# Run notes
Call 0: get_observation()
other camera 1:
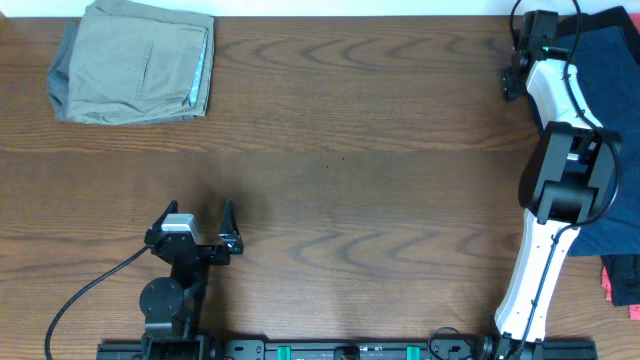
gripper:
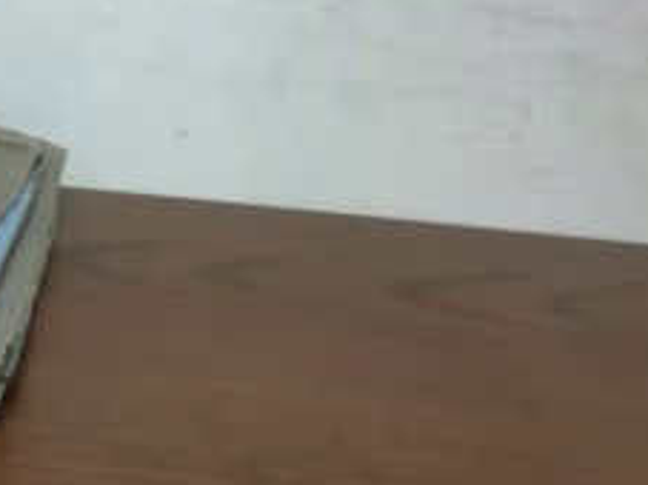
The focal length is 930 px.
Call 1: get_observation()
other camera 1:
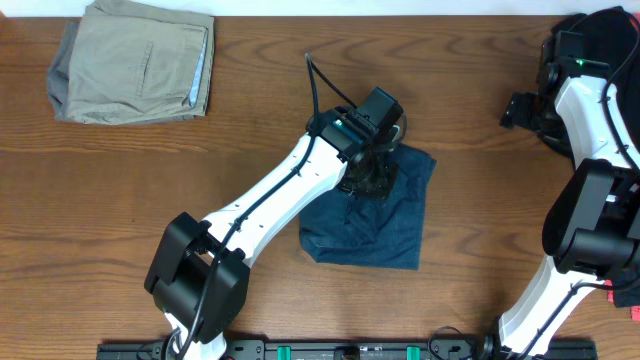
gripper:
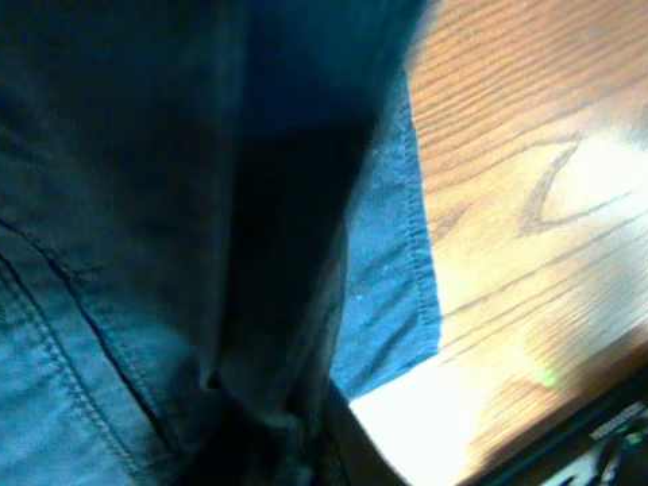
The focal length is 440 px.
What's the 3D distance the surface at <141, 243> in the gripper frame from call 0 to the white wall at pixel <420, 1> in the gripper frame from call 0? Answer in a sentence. They're about 0.218 metres apart.
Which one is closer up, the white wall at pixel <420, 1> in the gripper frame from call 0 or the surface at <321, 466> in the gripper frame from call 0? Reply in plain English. Looks like the surface at <321, 466> in the gripper frame from call 0.
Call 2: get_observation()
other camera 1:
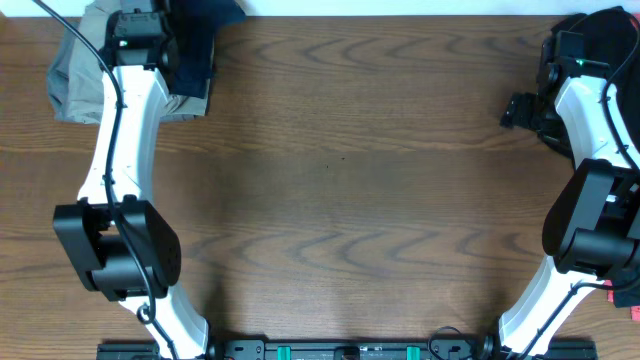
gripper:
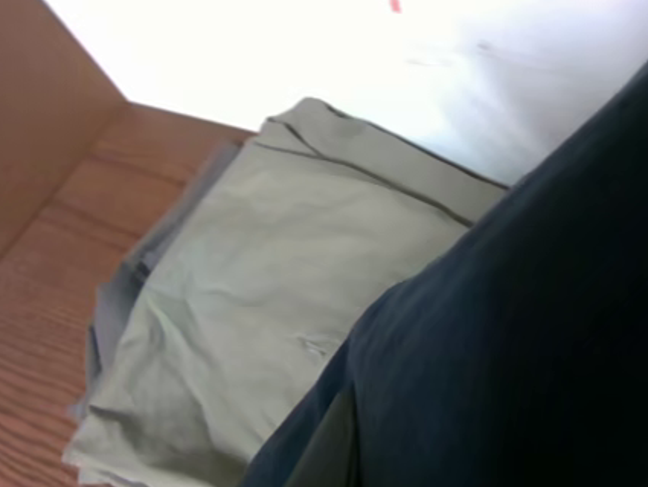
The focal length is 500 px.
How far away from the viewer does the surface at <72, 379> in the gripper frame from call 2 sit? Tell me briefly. Approximately 0.416 metres.
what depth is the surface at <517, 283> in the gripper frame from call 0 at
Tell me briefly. Around 0.582 metres.
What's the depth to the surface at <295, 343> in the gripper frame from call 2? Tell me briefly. Maybe 0.326 metres.
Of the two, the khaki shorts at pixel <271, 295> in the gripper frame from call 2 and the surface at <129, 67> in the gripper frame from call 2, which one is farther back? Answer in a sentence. It would be the surface at <129, 67> in the gripper frame from call 2.
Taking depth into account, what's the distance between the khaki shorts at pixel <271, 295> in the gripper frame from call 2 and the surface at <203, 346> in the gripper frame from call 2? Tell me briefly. About 0.056 metres apart.
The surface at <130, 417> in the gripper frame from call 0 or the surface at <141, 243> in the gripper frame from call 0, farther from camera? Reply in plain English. The surface at <141, 243> in the gripper frame from call 0, by depth.
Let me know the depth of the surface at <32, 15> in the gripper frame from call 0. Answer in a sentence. It's roughly 0.544 metres from the lens.
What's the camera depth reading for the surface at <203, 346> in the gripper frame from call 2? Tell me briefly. 0.339 metres, roughly.
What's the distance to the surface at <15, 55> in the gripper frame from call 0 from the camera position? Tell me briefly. Roughly 0.552 metres from the viewpoint.
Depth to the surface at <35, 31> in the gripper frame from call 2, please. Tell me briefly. Roughly 0.464 metres.
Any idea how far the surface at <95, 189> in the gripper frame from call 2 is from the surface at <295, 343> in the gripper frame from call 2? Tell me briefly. About 0.301 metres apart.
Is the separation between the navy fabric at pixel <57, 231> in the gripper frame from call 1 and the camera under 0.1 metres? No.
